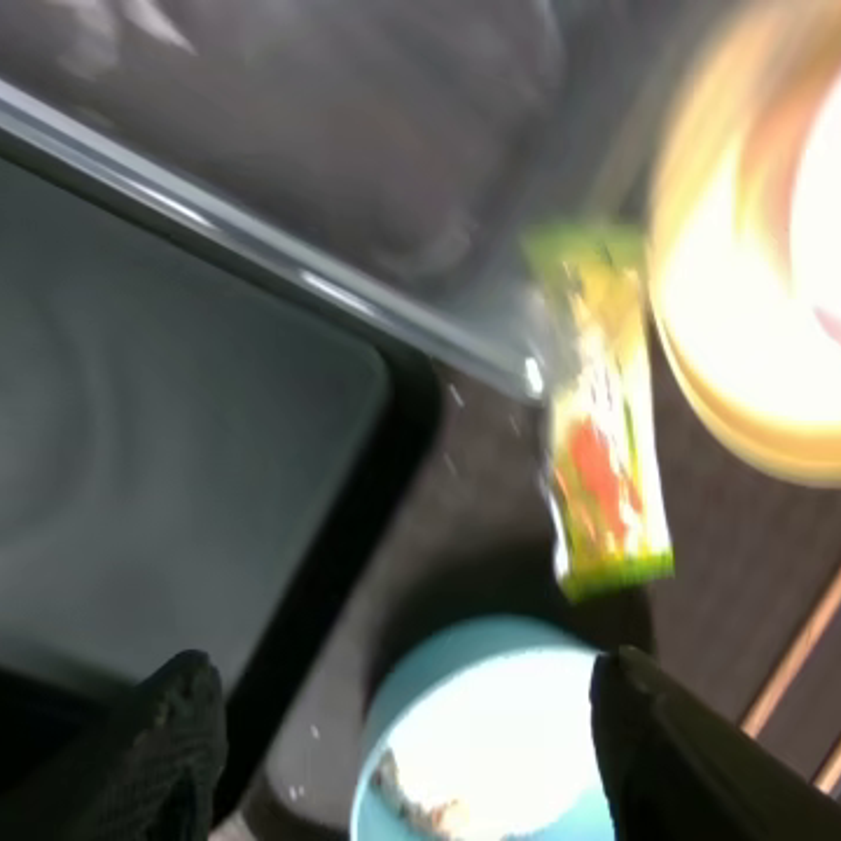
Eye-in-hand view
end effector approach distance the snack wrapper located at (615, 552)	165 millimetres
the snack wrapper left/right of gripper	Right
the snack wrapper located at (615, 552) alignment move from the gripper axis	82 millimetres to the right, 98 millimetres down
